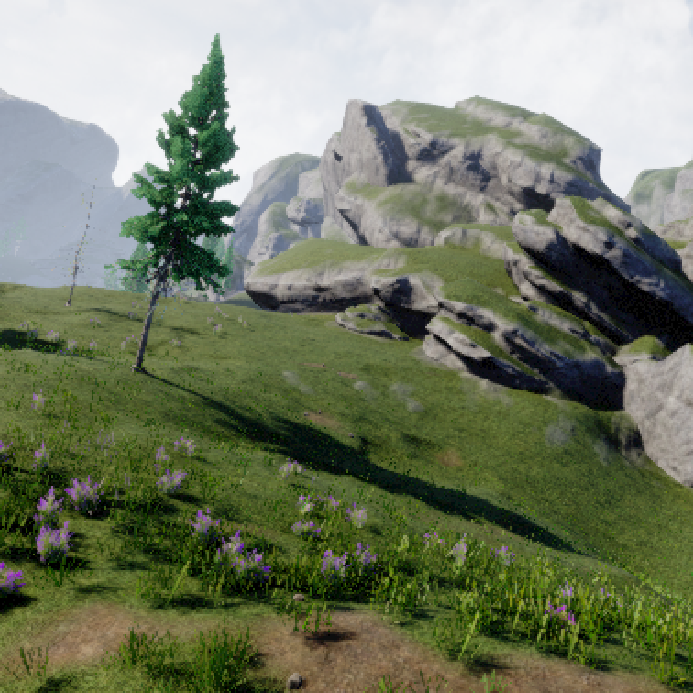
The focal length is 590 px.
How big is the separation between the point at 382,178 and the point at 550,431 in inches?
1924

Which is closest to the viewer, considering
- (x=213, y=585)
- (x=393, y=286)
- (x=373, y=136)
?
(x=213, y=585)

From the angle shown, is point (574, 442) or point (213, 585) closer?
point (213, 585)

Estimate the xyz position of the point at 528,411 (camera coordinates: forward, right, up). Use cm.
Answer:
(3886, 1220, -417)

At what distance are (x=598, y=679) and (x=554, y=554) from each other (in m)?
13.5

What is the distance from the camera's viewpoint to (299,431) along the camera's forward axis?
28391 millimetres

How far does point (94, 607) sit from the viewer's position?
10891 mm

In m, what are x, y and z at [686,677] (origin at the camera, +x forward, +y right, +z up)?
(10.74, 6.04, -5.75)

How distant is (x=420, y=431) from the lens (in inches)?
1342

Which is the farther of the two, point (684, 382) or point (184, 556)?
point (684, 382)

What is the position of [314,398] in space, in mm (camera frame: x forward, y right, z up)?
(33299, -1604, -2666)

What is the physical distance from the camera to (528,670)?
10054mm

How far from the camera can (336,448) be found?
2799cm

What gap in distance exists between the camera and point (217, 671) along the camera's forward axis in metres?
9.06

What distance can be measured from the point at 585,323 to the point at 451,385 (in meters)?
13.6

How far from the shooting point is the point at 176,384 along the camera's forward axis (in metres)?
28.2

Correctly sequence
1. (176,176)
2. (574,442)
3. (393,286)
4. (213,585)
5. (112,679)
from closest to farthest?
(112,679)
(213,585)
(176,176)
(574,442)
(393,286)

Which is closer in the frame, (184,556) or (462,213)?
(184,556)

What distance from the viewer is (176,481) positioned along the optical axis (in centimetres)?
1671

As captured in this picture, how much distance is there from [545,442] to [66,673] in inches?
1241

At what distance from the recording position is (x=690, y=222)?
53.9 meters

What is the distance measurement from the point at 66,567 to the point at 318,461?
46.1ft

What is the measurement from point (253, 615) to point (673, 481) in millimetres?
35408
